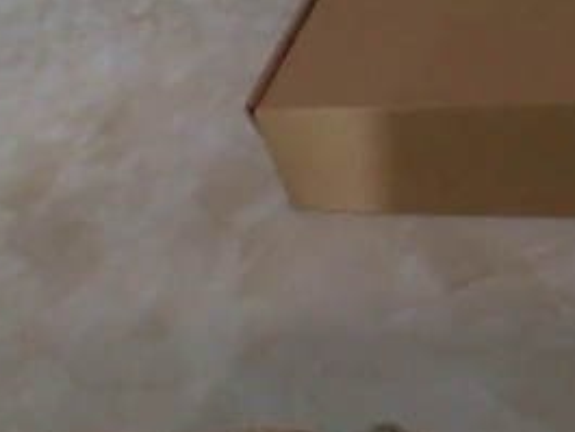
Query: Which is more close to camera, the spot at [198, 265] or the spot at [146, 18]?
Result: the spot at [198, 265]
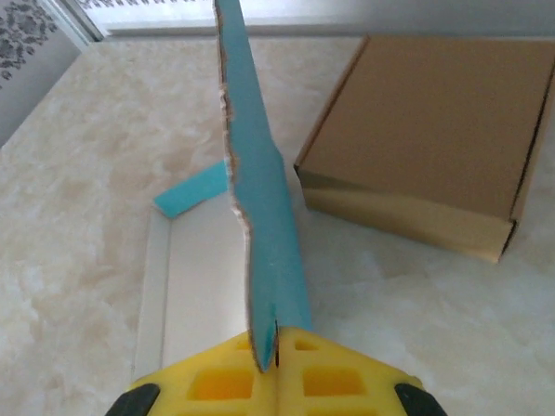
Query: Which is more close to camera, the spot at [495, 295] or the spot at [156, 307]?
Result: the spot at [495, 295]
